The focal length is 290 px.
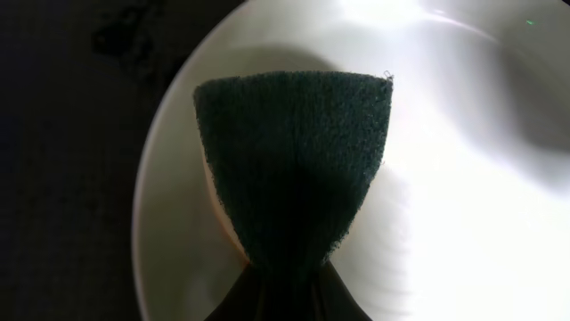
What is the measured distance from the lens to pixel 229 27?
10.0 cm

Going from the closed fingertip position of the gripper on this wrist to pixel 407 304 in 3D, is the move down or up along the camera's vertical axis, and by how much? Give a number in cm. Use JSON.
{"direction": "down", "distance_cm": 2.2}

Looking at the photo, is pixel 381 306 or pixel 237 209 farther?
pixel 381 306

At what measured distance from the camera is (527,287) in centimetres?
11.7

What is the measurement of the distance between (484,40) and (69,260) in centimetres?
18.6

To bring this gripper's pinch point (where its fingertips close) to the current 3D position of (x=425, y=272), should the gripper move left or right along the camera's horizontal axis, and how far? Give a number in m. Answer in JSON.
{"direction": "right", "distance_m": 0.056}

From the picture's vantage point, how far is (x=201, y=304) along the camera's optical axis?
9.5 cm

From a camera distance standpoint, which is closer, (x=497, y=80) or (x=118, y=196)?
(x=118, y=196)

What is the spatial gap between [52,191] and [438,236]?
148 mm

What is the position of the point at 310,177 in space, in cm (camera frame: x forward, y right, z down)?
(7.3, 0.6, 0.4)

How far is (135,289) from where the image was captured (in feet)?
0.33

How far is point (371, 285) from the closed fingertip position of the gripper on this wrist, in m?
0.04

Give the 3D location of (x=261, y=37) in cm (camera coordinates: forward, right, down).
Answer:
(10.4, -0.9, -4.5)

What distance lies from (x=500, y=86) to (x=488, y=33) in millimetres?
24

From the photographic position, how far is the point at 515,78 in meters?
0.12

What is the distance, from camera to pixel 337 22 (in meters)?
0.11

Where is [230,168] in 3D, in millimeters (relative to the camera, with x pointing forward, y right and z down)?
(73, -14, 2)

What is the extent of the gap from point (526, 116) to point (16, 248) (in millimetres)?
204

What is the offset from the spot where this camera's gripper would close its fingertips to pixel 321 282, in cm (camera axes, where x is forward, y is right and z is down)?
(-2.6, 0.9, -0.5)

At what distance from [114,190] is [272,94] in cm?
7.3

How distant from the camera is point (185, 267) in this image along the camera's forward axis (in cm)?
9.4

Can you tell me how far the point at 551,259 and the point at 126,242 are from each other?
16.8 cm

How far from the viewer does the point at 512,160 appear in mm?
124

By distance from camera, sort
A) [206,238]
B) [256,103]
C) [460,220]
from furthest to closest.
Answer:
1. [460,220]
2. [206,238]
3. [256,103]

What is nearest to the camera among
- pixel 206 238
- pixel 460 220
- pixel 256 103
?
pixel 256 103

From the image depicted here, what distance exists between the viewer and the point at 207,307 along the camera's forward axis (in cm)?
9.6
